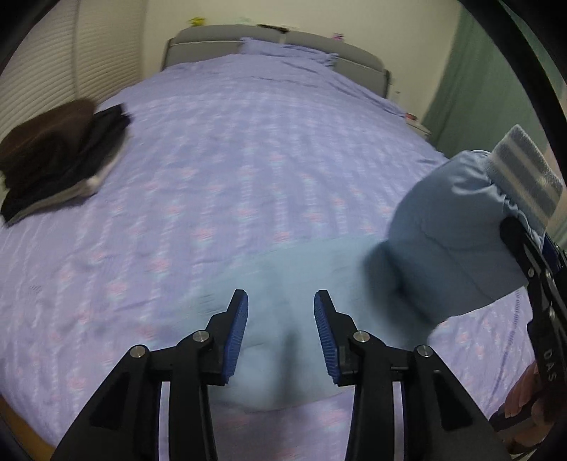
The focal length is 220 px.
Query: Point to a bed, then give the depth in meters. Answer 'N/A' if you can't see it.
Result: (220, 149), 0.394 meters
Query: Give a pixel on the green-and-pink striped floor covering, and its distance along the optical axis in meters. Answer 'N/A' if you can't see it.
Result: N/A
Query: Determine whether pixel (340, 78) or pixel (166, 257) is closer to the camera.
Result: pixel (166, 257)
Query: How distant is pixel (246, 222) from pixel (266, 82)? (in meters) Digits only.
Result: 0.937
Query: The light blue pants at (284, 319) — depth? (in meters) Digits only. Answer 'N/A' if you can't see it.
Result: 0.211
